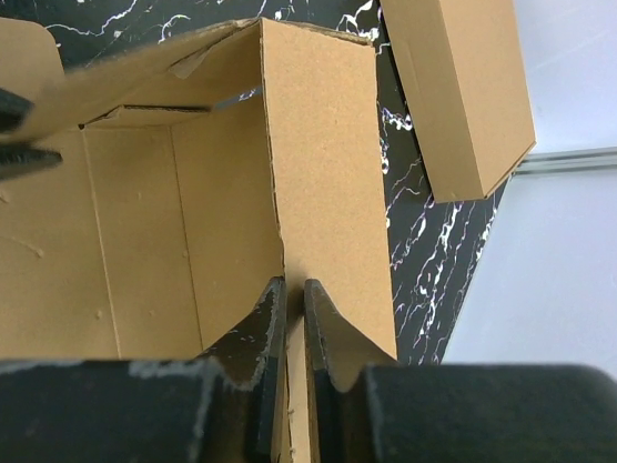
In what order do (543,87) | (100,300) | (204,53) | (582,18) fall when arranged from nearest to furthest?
(204,53) < (100,300) < (582,18) < (543,87)

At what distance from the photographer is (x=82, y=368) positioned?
34mm

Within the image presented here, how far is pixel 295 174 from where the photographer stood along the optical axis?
0.460ft

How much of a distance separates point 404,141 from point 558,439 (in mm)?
492

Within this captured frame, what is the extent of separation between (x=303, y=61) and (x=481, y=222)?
1.836ft

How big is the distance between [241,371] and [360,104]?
0.12m

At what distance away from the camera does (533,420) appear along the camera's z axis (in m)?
0.03

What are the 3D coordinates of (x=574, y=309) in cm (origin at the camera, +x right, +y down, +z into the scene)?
(35.1, 10.3, 57.5)

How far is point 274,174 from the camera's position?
0.14 m

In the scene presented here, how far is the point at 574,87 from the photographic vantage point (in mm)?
635

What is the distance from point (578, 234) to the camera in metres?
0.64

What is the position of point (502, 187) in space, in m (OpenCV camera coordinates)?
(0.304, -0.070, 0.687)

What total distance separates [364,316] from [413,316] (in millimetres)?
379

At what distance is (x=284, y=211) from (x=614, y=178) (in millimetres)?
717

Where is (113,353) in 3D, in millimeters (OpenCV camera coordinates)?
(-127, 80, 279)

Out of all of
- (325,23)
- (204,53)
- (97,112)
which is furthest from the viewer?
(325,23)

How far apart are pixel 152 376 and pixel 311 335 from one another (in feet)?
0.23

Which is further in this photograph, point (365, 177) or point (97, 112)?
point (97, 112)

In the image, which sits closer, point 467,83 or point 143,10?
point 143,10

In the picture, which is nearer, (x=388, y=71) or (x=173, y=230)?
(x=173, y=230)

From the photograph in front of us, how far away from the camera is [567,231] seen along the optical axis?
2.145 ft

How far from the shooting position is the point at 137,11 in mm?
286

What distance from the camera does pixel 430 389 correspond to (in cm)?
3.3
